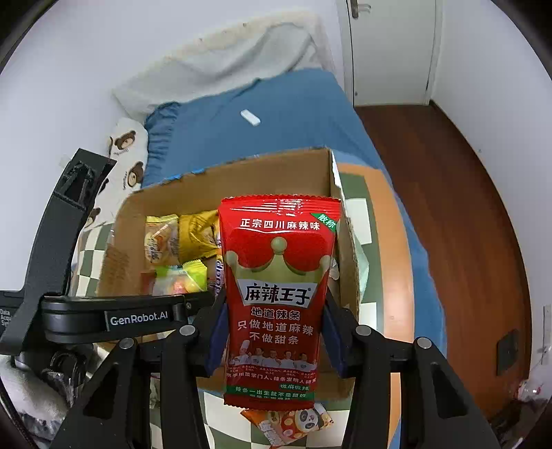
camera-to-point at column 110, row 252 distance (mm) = 259
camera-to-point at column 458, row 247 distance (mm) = 880
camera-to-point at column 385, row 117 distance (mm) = 1339
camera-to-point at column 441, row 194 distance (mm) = 1015
